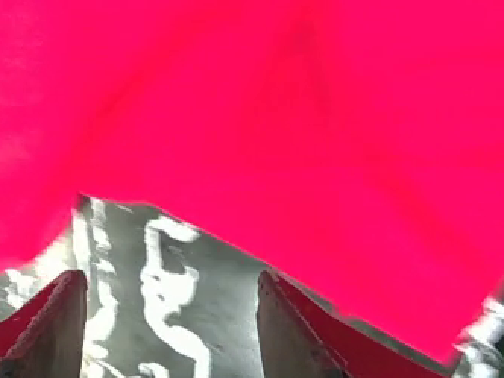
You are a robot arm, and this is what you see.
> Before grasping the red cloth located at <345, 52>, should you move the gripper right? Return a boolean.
true
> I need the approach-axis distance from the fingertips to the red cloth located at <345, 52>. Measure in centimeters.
11.9 centimeters.
